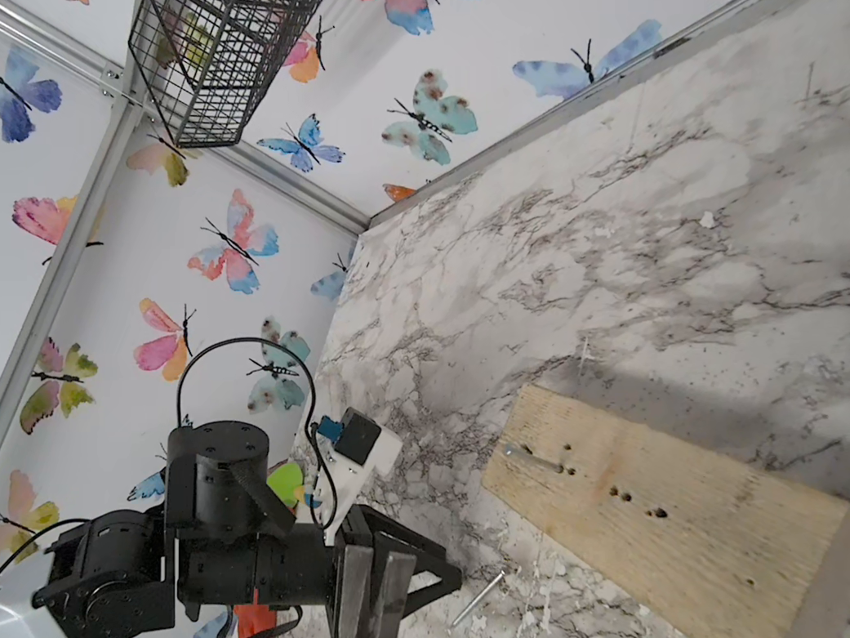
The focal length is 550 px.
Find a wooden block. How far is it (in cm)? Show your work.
Position in the image: (745, 555)
Opposite edges: (639, 600), (711, 452)
Span in pixels = √((711 − 639)² + (600 − 452)²) = 165 px
Physical span ≈ 7.7 cm
Distance from the camera = focal length × physical span ÷ span in pixels = 550 × 7.7 ÷ 165 = 25.7 cm
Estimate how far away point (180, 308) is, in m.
0.845
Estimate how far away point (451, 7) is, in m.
0.524
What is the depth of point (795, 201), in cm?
31.4
